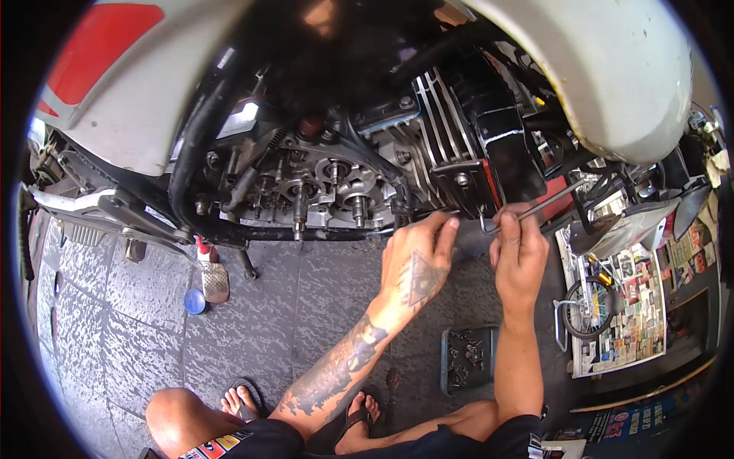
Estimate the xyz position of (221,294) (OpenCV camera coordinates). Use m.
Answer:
(-0.216, 0.092, 0.263)

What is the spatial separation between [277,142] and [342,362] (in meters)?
0.229

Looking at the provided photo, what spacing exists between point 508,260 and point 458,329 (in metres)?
0.721

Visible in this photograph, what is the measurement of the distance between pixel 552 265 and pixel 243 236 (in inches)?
84.88

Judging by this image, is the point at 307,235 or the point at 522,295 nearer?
the point at 522,295

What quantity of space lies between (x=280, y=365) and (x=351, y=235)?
41.4 centimetres

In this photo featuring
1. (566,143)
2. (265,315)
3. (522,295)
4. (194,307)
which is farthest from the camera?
(265,315)

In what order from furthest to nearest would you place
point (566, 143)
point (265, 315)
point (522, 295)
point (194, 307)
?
point (265, 315) → point (194, 307) → point (566, 143) → point (522, 295)

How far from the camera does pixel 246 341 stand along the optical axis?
47.6 cm

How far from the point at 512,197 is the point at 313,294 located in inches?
21.64

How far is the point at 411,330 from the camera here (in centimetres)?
72.4

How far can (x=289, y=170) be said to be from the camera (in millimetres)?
248

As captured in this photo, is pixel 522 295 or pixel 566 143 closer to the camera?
pixel 522 295

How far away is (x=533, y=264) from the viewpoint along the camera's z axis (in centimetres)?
19.9

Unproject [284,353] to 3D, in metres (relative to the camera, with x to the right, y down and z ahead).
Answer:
(-0.242, 0.324, 0.513)

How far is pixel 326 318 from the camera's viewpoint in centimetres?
60.8

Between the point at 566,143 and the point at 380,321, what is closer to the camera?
the point at 380,321

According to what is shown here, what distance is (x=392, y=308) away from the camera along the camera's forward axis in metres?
0.227

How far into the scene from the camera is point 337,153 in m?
0.203

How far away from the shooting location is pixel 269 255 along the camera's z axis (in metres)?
0.594

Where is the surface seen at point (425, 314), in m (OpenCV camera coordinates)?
(0.165, 0.303, 0.784)

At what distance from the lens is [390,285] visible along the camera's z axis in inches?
9.53

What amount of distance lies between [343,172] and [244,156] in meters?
0.111
